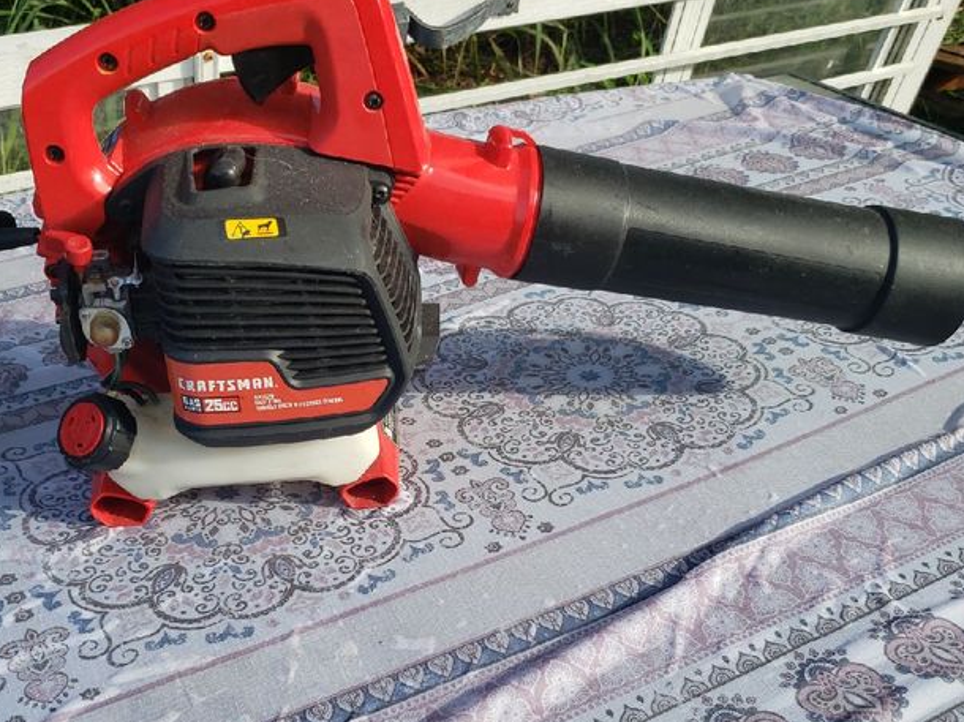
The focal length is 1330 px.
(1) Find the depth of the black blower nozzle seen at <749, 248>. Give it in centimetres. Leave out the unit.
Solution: 84.6
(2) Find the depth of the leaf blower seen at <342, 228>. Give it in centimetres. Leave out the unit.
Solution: 73.7
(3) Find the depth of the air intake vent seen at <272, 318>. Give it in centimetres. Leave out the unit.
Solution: 75.0
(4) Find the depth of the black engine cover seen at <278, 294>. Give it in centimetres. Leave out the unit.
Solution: 74.1
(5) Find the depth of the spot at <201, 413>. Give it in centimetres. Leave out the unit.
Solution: 77.9
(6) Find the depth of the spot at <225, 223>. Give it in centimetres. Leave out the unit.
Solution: 71.9
